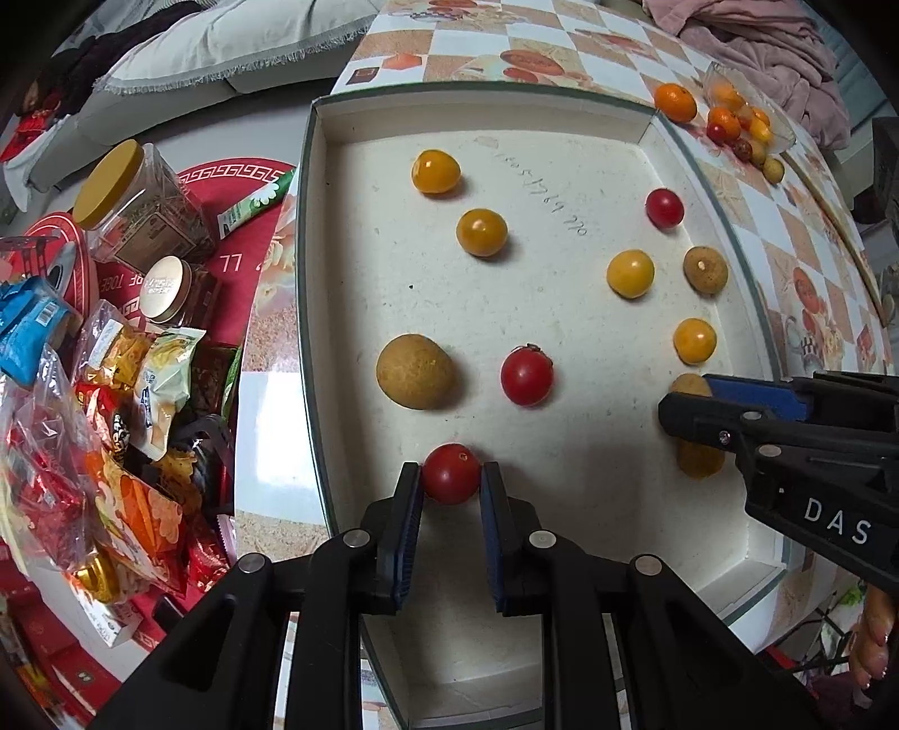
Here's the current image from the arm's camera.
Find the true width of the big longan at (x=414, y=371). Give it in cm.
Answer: around 2.8 cm
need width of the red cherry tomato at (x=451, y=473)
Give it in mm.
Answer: around 20 mm
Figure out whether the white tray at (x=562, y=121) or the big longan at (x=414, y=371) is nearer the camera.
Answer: the big longan
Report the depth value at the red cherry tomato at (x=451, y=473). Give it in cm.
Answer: around 11.0 cm
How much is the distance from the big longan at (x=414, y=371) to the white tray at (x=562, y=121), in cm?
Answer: around 18.0 cm
